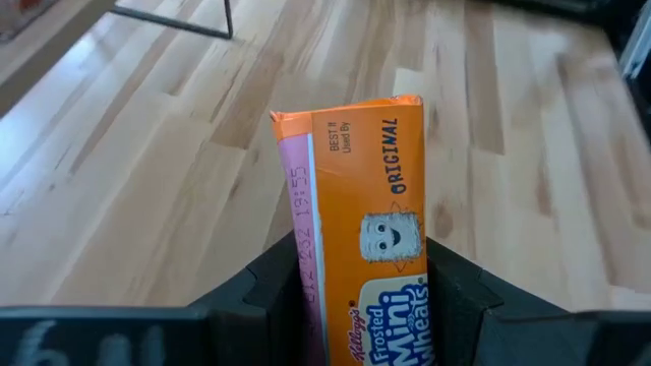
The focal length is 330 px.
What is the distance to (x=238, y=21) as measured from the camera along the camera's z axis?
1.376 feet

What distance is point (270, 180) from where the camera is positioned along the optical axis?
310 mm

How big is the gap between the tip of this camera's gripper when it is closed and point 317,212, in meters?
0.040

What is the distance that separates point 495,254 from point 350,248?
27.6 cm

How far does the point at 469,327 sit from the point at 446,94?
382 millimetres

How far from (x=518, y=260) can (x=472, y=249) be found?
44 millimetres

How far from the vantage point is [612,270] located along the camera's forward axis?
0.306 metres

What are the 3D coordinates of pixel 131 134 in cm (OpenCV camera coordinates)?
(-18.9, -5.0, 31.6)

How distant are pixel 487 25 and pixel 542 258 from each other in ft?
1.170

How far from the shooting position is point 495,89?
41.5 cm

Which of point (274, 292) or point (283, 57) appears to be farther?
point (283, 57)

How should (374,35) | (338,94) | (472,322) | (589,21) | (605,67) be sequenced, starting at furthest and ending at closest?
(589,21) → (605,67) → (374,35) → (338,94) → (472,322)

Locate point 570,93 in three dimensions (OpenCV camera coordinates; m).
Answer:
(0.320, -0.123, 0.430)

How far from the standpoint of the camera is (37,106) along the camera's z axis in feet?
1.049

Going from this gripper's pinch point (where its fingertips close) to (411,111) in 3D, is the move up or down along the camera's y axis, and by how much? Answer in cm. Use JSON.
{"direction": "up", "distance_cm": 3.6}

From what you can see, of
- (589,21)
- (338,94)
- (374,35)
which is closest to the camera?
(338,94)

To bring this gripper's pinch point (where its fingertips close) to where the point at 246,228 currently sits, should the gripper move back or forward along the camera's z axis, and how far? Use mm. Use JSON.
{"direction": "forward", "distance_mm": 175}

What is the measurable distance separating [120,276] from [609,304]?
0.413m

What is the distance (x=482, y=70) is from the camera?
0.431m

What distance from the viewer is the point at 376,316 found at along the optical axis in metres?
0.071

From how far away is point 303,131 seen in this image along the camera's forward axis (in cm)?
7.6

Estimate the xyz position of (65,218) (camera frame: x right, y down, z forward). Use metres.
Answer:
(-0.216, 0.027, 0.269)

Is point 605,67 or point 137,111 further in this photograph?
point 605,67

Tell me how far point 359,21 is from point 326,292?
45.4 centimetres

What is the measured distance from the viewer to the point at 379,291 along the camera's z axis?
0.071 meters

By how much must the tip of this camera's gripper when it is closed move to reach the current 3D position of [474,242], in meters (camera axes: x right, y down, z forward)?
(0.126, 0.033, 0.194)

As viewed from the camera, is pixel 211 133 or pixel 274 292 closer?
pixel 274 292
